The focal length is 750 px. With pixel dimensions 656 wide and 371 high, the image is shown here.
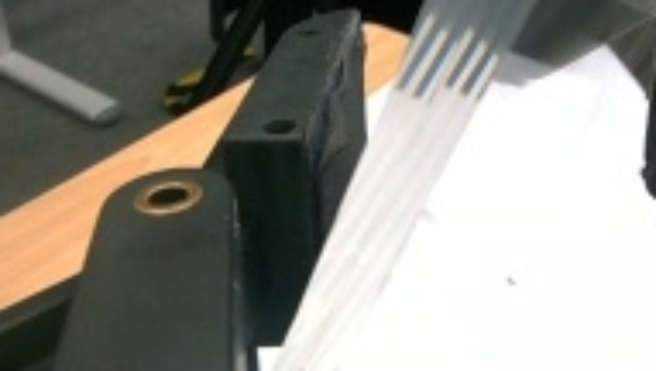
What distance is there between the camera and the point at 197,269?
0.227 feet

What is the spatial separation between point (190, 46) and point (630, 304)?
160.2 cm

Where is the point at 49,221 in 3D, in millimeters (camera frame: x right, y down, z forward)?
(-149, 18, 443)

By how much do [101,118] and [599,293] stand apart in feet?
4.433

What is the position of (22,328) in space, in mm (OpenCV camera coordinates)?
(-28, 13, 77)

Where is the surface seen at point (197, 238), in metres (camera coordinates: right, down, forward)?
(-0.012, 0.005, 0.073)

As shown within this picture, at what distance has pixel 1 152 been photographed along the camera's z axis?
4.965ft

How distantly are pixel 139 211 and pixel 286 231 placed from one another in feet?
0.052

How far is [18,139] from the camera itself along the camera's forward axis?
154.6 centimetres

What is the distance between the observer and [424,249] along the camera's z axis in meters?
0.402

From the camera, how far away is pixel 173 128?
51.5 centimetres

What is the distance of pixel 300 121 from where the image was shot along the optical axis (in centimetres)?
8.3

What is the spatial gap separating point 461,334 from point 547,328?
4.3 centimetres

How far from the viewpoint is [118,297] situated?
6.7 cm

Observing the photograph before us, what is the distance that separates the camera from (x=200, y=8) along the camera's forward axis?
2.017 m

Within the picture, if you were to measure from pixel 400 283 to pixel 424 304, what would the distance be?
0.018 meters

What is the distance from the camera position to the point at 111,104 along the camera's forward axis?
1588mm

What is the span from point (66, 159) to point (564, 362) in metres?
1.304
